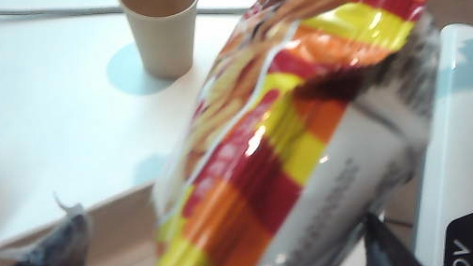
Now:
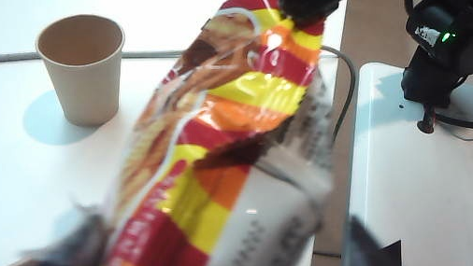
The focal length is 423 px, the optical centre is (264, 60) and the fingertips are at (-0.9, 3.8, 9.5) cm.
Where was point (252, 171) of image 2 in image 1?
[350, 108]
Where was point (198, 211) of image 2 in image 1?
[293, 140]
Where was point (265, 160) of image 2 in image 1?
[364, 98]
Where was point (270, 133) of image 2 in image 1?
[371, 68]
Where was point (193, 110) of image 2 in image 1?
[284, 40]
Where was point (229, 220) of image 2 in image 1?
[324, 154]
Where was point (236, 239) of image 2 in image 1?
[331, 175]
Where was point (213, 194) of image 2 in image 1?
[309, 126]
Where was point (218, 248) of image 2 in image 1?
[312, 181]
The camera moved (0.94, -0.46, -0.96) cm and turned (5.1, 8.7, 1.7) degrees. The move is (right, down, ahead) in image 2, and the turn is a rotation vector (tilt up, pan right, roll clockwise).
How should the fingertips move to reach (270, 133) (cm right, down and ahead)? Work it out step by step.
In image 1: (371, 68)
Lens distortion: small
With the camera's turn undone = (371, 68) rotated by (-5.1, -8.7, -1.7) degrees = (306, 103)
Shift in x = 306 - 270 = 36 px
Pixels from centre = 306 - 264 = 42 px
Depth = (focal length × move right - pixels from centre × move ahead) / shift = (423 × 0.94 - 42 × (-0.96)) / 36 = (397.62 - (-40.32)) / 36 = 437.94 / 36 = 12.2 cm
Right of the camera = (x - centre x) × depth / focal length = (270 - 264) × 12.2 / 423 = 0.2 cm
Down from the camera = (y - centre y) × depth / focal length = (133 - 60) × 12.2 / 423 = 2.1 cm
Offset = (right, down, depth) - fingertips = (0.2, 2.1, 12.2) - (-0.9, 3.8, 9.5) = (1.1, -1.7, 2.7) cm
If I closed now, would that point be between the fingertips? no
